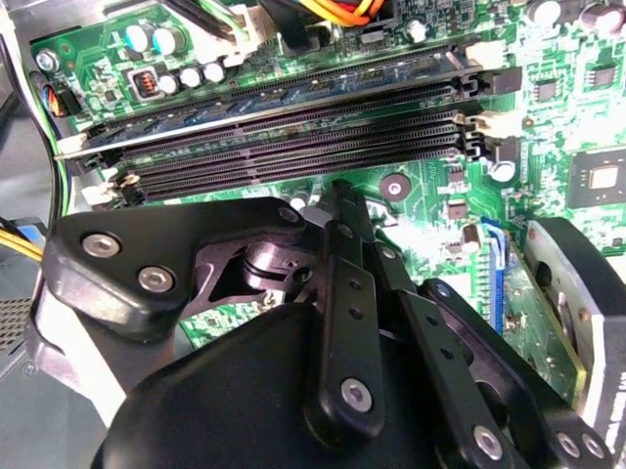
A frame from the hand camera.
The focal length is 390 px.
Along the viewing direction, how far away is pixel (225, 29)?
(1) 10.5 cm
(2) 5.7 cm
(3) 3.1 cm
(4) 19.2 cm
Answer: (1) 10.5 cm
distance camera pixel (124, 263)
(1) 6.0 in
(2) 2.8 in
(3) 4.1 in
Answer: (2) 2.8 in
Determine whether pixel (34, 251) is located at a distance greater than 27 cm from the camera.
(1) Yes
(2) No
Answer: (2) No
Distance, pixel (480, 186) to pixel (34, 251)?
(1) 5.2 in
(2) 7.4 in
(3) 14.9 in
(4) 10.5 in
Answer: (2) 7.4 in
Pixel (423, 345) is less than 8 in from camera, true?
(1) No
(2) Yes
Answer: (2) Yes
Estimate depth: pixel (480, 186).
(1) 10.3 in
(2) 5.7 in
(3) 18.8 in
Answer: (2) 5.7 in
